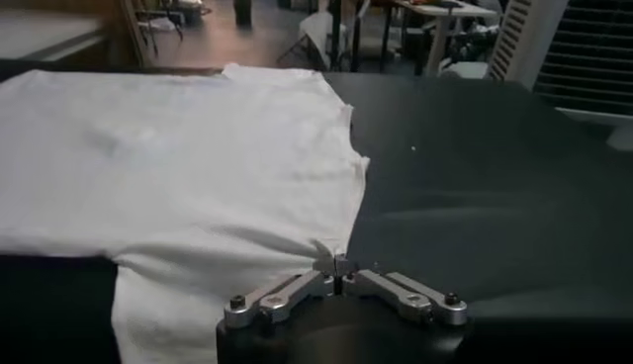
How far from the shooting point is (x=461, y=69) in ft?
8.589

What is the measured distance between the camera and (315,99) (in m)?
0.568

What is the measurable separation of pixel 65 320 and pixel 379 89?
1.889ft

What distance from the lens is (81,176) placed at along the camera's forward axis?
37.1 centimetres

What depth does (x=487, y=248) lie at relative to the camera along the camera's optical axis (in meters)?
0.314

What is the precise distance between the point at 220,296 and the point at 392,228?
17.5 centimetres

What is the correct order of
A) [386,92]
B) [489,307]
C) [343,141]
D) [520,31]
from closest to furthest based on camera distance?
[489,307] → [343,141] → [386,92] → [520,31]

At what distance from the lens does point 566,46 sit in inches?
39.86

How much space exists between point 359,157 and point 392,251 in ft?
0.501

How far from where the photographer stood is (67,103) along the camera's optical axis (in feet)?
1.723

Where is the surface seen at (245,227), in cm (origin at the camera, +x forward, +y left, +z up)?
(30.8, 6.9, -3.8)

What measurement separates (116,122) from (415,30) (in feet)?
12.472

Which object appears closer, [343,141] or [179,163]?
[179,163]

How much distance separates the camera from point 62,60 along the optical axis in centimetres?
91.9

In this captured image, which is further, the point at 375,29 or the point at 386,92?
the point at 375,29

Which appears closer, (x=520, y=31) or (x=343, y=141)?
(x=343, y=141)

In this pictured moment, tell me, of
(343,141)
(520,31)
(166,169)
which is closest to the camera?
(166,169)

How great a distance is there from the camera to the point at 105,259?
0.285 m

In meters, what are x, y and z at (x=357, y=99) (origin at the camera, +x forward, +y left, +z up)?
(0.589, -0.071, 0.159)

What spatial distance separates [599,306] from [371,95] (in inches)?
17.91

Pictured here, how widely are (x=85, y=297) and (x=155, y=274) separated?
0.054 m

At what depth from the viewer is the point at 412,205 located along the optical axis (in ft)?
1.189

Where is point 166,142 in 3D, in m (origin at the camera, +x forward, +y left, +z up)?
(0.438, 0.205, 0.060)
